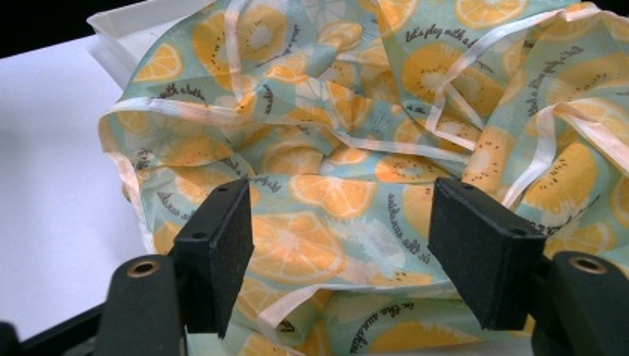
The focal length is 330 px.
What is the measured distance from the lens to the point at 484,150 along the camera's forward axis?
0.621ft

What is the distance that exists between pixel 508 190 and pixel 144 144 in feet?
0.619

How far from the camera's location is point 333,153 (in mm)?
243

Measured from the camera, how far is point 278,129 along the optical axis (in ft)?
0.725

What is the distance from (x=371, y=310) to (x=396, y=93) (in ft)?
0.502

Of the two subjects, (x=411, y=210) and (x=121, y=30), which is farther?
(x=121, y=30)

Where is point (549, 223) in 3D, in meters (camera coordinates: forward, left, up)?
(0.130, -0.095, -0.018)

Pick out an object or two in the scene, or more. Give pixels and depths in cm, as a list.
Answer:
- bag (356, 148): 24.4 cm

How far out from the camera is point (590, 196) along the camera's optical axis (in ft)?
0.442

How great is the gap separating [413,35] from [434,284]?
5.87 inches

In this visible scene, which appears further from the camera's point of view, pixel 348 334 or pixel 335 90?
pixel 335 90

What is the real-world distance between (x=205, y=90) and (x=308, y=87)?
0.067 meters

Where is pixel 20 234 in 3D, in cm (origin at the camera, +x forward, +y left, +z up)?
(23.1, 21.1, -4.0)

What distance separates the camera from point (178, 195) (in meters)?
0.178

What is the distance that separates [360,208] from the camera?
0.162 metres

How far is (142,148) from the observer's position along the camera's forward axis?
183 millimetres

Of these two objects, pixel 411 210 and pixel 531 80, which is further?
pixel 531 80

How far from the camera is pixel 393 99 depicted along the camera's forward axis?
0.236 meters
